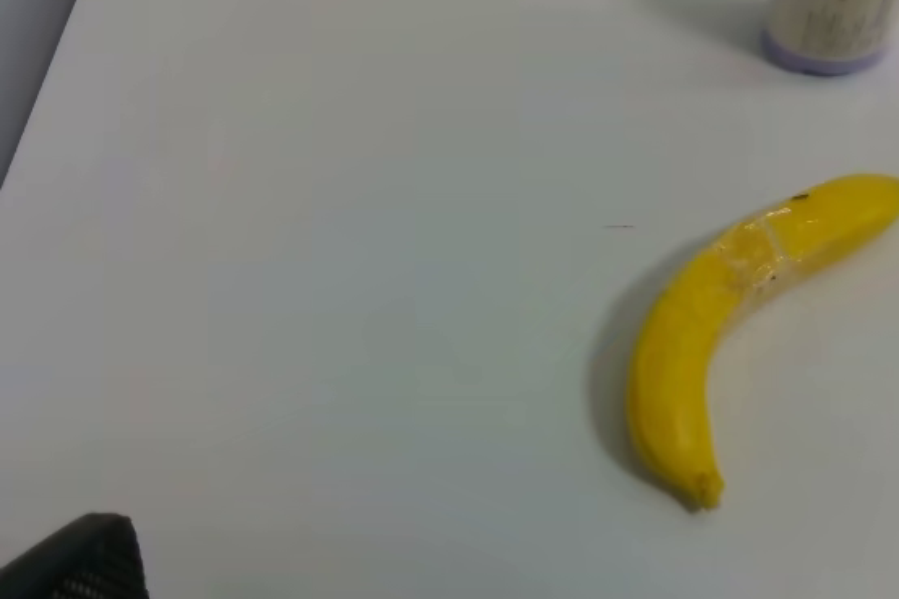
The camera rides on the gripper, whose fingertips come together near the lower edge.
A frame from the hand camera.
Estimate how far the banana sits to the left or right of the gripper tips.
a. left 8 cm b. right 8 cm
b
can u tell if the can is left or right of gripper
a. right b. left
a
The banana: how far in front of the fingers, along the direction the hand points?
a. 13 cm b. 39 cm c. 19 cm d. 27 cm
d
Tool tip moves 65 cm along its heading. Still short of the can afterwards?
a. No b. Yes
a
